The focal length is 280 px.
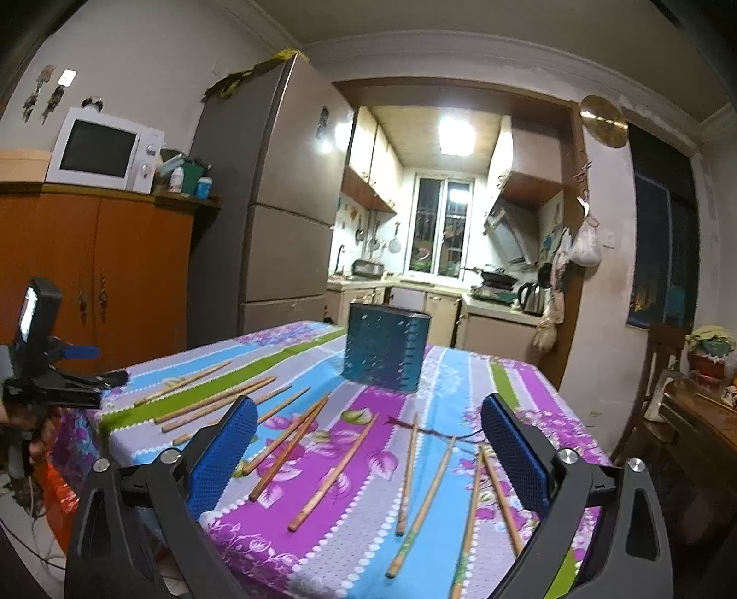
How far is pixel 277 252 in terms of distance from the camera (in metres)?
1.031

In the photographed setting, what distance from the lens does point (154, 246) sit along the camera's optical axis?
749 millimetres

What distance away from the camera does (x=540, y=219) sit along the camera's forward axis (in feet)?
6.302

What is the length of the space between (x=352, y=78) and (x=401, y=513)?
6.706 ft

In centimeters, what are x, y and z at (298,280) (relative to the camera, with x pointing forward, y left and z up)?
(119.2, 29.6, 14.6)

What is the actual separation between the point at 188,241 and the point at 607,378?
6.934ft

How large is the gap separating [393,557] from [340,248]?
2772 mm

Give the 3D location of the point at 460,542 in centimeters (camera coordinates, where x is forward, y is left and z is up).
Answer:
(17.1, -7.9, -19.1)

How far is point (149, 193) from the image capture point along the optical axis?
69.3cm

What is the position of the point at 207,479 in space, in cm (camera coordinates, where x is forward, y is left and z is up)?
(6.8, 5.1, -5.2)

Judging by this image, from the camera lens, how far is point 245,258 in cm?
91.6

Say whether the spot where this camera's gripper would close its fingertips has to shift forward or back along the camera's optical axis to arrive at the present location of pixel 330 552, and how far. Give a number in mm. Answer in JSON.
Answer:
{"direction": "forward", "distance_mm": 27}

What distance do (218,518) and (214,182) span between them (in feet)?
3.913

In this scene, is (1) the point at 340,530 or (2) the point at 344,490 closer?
(1) the point at 340,530

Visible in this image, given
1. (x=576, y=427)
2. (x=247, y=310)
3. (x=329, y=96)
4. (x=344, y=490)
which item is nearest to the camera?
(x=344, y=490)

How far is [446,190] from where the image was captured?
340.6cm

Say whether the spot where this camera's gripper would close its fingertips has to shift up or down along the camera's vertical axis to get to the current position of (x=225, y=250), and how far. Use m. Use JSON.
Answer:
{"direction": "up", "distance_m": 0.276}

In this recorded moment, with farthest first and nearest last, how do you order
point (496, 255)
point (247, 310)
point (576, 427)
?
point (496, 255) > point (247, 310) > point (576, 427)

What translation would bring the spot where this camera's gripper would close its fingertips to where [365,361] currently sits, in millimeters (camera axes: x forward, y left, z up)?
(374, 5, -47)

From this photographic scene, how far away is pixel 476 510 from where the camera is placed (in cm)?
20.8

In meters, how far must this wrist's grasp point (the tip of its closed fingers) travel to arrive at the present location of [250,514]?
0.171

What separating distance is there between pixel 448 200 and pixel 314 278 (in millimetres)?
2825

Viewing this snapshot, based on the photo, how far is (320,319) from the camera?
4.681ft

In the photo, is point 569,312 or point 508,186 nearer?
point 569,312

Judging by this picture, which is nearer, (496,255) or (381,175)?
(381,175)

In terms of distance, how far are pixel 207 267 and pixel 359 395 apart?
2.926 feet

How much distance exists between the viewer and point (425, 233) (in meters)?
3.576
